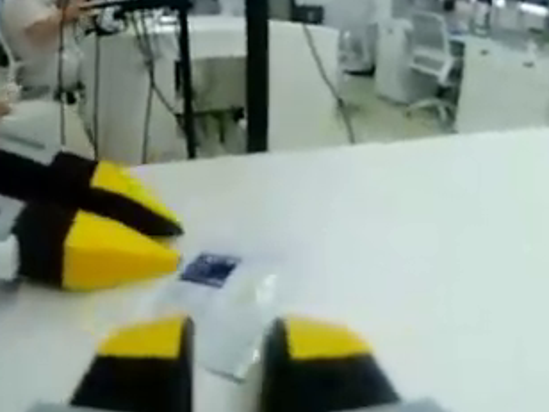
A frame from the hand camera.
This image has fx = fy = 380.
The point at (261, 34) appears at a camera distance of 497mm.
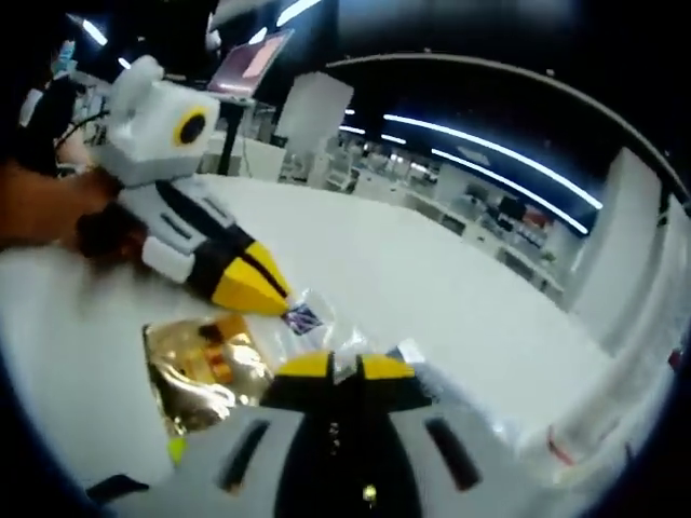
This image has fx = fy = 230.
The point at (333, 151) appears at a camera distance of 3632mm.
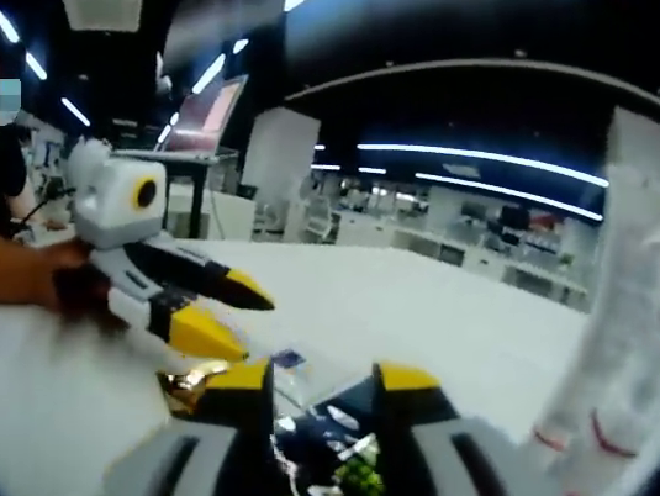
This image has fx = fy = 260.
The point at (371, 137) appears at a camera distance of 4894mm.
